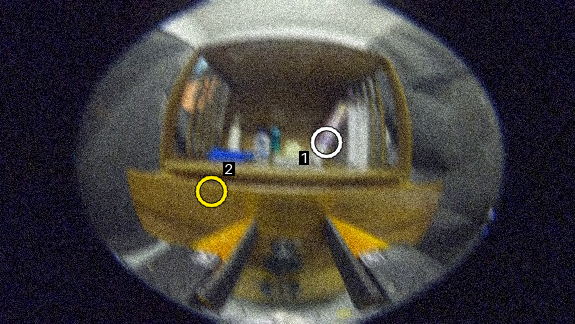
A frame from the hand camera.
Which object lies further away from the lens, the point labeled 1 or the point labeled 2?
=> The point labeled 1
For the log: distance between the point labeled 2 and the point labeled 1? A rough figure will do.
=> 14 inches
